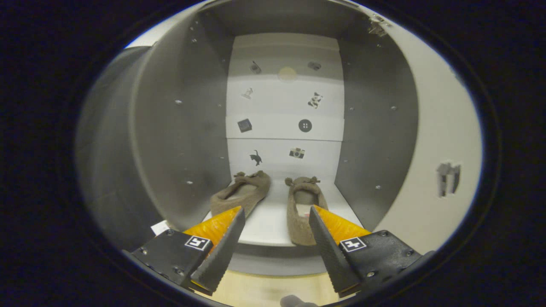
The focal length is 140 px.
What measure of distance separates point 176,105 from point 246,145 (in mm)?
240

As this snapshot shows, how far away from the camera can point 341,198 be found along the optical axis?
1.033 ft

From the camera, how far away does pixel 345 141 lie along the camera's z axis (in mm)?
342

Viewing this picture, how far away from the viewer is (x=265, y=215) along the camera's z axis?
25.6 cm

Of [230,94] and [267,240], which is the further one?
[230,94]

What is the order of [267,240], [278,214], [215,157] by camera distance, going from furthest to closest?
1. [215,157]
2. [278,214]
3. [267,240]

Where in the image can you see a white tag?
[160,227]

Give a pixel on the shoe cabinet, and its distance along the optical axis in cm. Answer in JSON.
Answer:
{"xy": [379, 140], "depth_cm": 19.3}

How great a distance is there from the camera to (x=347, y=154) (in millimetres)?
331

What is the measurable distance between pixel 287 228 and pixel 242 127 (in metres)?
0.308

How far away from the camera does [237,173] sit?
40.7 cm

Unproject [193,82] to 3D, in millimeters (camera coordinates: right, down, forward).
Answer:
(-158, -159, 188)

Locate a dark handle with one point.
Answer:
[448, 178]

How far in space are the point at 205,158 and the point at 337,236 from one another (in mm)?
283

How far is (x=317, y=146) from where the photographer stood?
37.5 cm

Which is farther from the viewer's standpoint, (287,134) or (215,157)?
(287,134)

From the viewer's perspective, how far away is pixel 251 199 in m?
0.252

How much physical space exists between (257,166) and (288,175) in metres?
0.097

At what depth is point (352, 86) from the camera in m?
0.269

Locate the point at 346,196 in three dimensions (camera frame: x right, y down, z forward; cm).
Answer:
(17.8, 12.3, 30.8)
